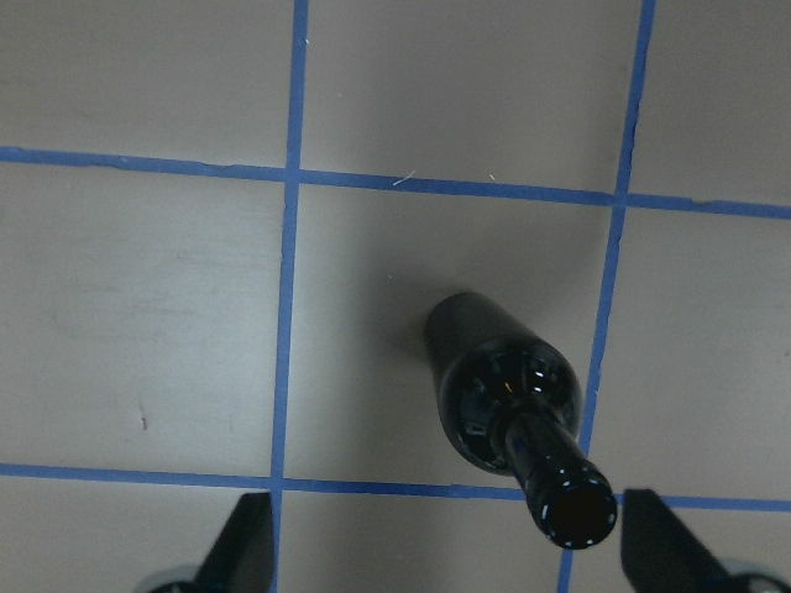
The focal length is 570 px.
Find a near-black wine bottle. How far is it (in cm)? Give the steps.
Position in the image: (507, 388)
Endpoints: (478, 465), (571, 368)
Span in the image = √((571 - 478)² + (465 - 368)²) = 134 px
Physical span ≈ 6.6 cm
Distance = focal length × physical span / span in the image = 570 × 6.6 / 134 = 28.1 cm
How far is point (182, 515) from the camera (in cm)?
45.3
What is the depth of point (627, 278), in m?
0.43
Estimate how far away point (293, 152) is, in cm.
40.8
